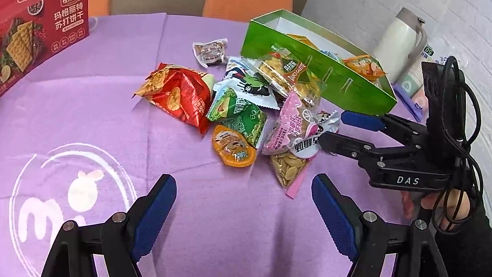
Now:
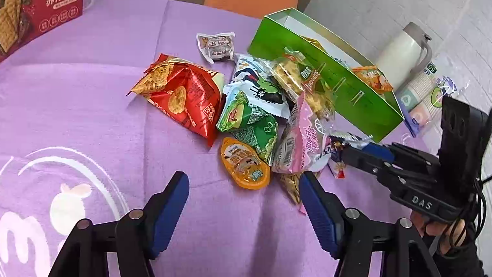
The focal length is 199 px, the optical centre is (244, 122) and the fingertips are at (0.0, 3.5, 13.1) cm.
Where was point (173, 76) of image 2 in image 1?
[168, 79]
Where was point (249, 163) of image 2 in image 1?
[235, 145]
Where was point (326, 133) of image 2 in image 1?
[313, 121]
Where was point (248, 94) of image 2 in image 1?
[236, 90]
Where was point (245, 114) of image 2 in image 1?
[231, 105]
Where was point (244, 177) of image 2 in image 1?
[230, 157]
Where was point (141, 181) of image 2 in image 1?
[144, 165]
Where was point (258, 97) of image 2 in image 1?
[246, 92]
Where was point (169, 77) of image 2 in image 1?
[165, 80]
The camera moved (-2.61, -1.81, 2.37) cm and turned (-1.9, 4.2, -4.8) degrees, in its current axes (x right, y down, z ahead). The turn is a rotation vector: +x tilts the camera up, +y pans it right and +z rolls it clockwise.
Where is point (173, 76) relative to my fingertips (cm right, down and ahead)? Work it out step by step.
Match in image 1: (168, 79)
Lens distortion: small
Without the rotation = (168, 79) rotated by (1.9, -4.2, 4.8) degrees = (154, 63)
Disparity in x = 154 − 173 = -19 px
Pixels from centre = 154 − 244 = -90 px
Depth = (focal length × move right − pixels from centre × move ahead) / disparity = (199 × (-2.61) − (-90) × 2.37) / (-19) = (-519.39 − (-213.3)) / (-19) = -306.09 / (-19) = 16.1 cm
Right of the camera ≈ -6.1 cm
Down from the camera ≈ -3.9 cm
From the fingertips = (right, down, depth) − fingertips = (-6.1, -3.9, 16.1) − (0.0, 3.5, 13.1) = (-6.1, -7.4, 3.0) cm
If I closed now, would that point be between the fingertips? no
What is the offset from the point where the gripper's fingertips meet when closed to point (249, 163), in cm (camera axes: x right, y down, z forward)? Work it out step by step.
Match in image 1: (235, 145)
Lens distortion: small
Without the rotation = (235, 145) rotated by (1.9, -4.2, 4.8) degrees = (219, 137)
Disparity in x = 219 − 249 = -30 px
Pixels from centre = 219 − 244 = -25 px
Depth = (focal length × move right − pixels from centre × move ahead) / disparity = (199 × (-2.61) − (-25) × 2.37) / (-30) = (-519.39 − (-59.25)) / (-30) = -460.14 / (-30) = 15.3 cm
Right of the camera = (x − centre x) × depth / focal length = (249 − 244) × 15.3 / 199 = 0.4 cm
Down from the camera = (y − centre y) × depth / focal length = (163 − 122) × 15.3 / 199 = 3.2 cm
From the fingertips = (right, down, depth) − fingertips = (0.4, 3.2, 15.3) − (0.0, 3.5, 13.1) = (0.4, -0.3, 2.2) cm
If I closed now, would that point be between the fingertips? no
